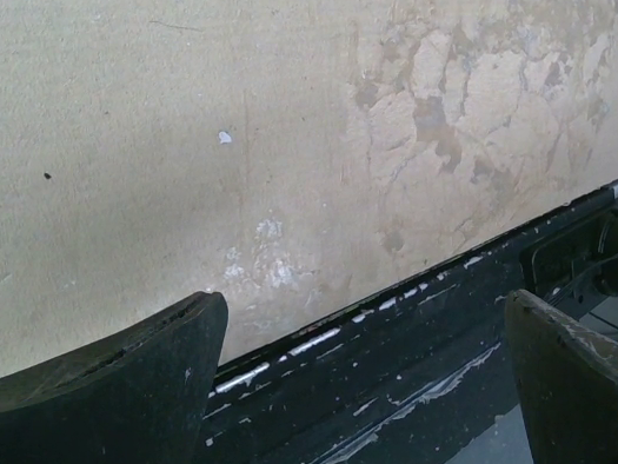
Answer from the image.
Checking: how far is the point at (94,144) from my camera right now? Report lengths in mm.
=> 204 mm
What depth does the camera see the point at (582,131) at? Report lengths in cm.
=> 36.2 cm
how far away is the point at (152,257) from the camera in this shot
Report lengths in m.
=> 0.218 m
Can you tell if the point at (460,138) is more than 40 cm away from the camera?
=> No
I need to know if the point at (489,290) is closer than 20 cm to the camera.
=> No
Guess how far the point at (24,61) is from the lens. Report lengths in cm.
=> 19.1 cm
